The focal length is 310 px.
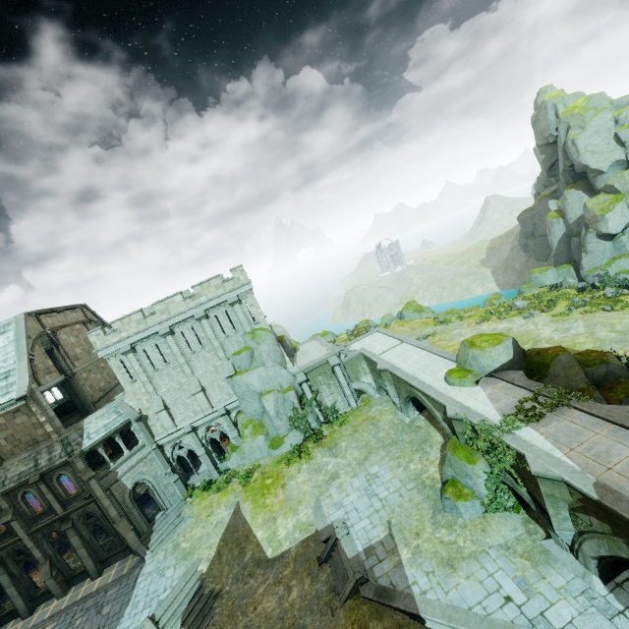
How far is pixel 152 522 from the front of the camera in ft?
86.0

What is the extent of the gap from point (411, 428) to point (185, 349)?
2020 centimetres

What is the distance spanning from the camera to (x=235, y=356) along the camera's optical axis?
2798 cm

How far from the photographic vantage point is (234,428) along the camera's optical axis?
2886cm

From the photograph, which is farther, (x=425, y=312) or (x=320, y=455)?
(x=425, y=312)

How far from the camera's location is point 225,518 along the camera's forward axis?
23.2m

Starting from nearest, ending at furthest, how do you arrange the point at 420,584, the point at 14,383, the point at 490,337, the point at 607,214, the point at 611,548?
the point at 611,548
the point at 420,584
the point at 490,337
the point at 14,383
the point at 607,214

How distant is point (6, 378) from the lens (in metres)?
23.5

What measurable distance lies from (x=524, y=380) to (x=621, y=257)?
2867 centimetres

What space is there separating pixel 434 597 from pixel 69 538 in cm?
2551

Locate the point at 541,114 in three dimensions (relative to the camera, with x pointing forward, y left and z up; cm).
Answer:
(4116, -2965, 2617)

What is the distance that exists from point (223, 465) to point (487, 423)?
23.7 m

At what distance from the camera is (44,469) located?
894 inches

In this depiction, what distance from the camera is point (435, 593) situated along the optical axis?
14.0m

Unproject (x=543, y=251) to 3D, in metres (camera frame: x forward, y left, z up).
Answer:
(58.47, -42.66, 11.79)

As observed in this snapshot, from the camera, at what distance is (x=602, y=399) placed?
16.9 metres

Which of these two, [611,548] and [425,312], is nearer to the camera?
[611,548]

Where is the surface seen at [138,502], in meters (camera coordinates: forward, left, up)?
(25.80, 14.47, -15.44)

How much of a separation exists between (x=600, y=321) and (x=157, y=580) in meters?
40.1

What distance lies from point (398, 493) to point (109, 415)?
76.7 ft

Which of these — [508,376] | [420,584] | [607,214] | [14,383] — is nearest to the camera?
[420,584]

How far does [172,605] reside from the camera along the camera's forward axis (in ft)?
62.8

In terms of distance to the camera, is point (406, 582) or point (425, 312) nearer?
point (406, 582)
